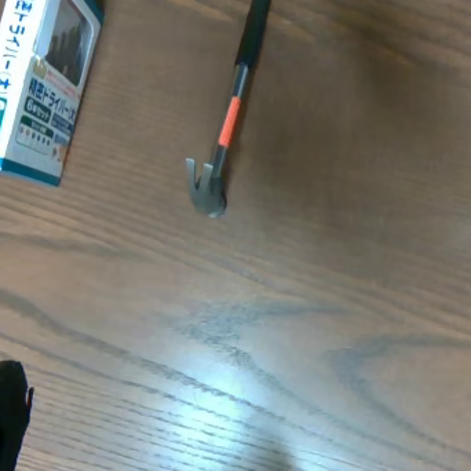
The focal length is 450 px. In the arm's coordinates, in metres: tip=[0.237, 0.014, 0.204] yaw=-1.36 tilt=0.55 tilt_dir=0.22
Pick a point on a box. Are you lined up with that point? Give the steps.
Box: at (54, 17)
Where the gripper would land: (274, 302)
Offset right in the picture ≈ -0.132 m
Offset up in the picture ≈ 0.170 m
Picture right, in the arm's axes = (cos(yaw), sin(yaw)) = (cos(-1.36), sin(-1.36)) = (0.209, -0.978)
Picture up, in the arm's axes = (-sin(yaw), cos(yaw)) = (0.978, 0.209)
Move = offset right · picture right + offset up · picture up = -0.132 · (0.209, -0.978) + 0.170 · (0.978, 0.209) = (0.139, 0.165) m
Target = tip + move = (0.237, 0.014) + (0.139, 0.165) = (0.376, 0.179) m
Length of the move = √(0.139² + 0.165²) = 0.216 m
Lined up (within 0.02 m)? 0.216 ≥ 0.02, so no
